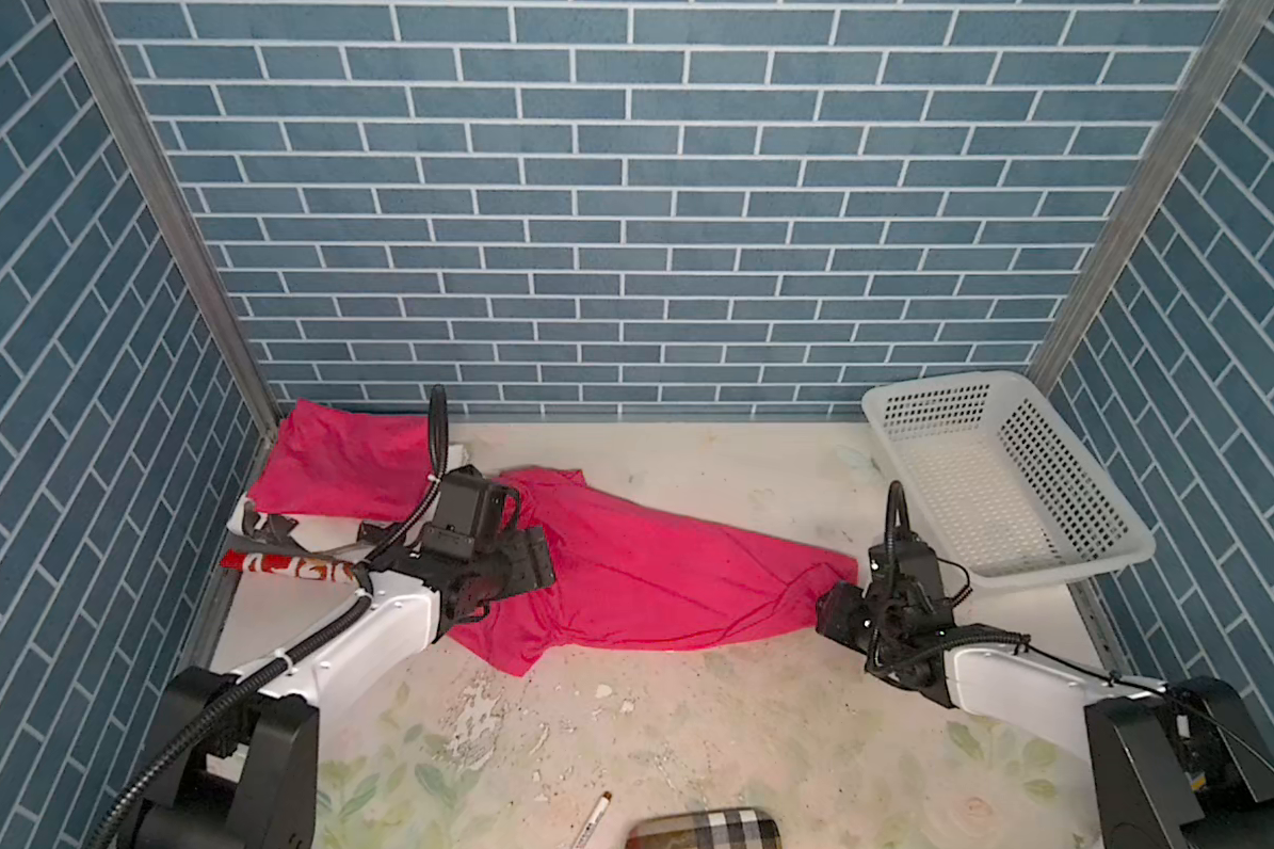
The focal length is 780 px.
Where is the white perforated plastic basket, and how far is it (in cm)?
(1020, 485), 114.9 cm
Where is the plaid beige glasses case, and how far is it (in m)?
(693, 845), 0.801 m
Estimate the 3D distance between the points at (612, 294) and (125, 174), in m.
0.601
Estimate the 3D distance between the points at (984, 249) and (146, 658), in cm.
118.2
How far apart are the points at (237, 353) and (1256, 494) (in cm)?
127.1
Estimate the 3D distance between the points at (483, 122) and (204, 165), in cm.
34.8
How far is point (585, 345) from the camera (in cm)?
116.9
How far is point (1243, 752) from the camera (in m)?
0.475
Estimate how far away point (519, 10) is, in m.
0.822
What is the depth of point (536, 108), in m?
0.895
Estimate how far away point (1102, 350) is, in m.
1.075
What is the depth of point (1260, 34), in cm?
81.5
